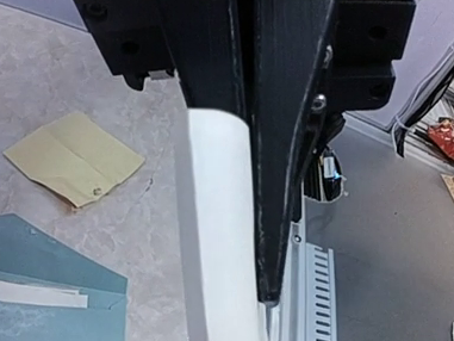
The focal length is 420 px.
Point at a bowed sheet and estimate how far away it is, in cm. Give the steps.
Location: (222, 283)
Edge pixels: (184, 282), (255, 277)
Span in the image = √((255 − 184)² + (282 − 277)²) = 71 px
True span ≈ 1.3 cm
Depth = focal length × true span / span in the image = 420 × 1.3 / 71 = 7.7 cm
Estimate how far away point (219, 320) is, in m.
0.07
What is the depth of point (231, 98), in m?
0.09
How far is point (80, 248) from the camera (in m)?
0.38
